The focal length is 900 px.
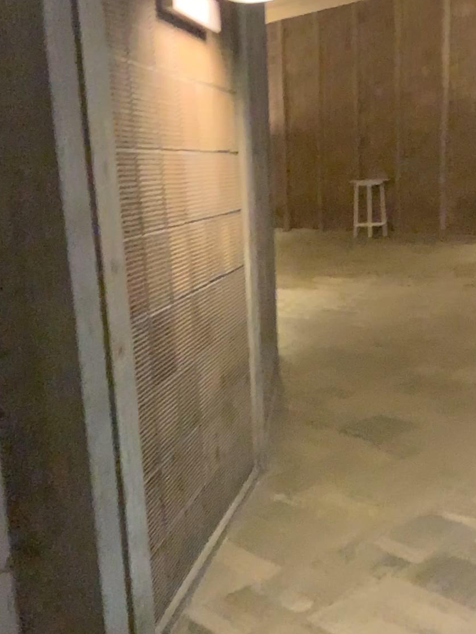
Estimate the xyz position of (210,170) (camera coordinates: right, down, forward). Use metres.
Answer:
(-0.11, -0.59, 3.70)

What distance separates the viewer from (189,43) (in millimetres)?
3384

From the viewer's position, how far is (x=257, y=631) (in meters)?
2.92

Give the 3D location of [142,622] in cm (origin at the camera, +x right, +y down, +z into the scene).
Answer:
(-30, 95, 275)

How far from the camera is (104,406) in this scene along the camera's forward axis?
2481mm

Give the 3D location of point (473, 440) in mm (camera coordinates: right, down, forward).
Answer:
(1280, 672, 4815)

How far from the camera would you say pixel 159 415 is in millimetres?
2995

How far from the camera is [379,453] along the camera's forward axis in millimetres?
4687

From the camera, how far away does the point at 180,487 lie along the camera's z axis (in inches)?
126

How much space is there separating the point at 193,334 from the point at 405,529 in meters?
1.24

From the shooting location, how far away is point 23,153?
2.26m

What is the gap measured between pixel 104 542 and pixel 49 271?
75cm

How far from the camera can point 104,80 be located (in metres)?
2.49

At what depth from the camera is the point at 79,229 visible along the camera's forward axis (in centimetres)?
237
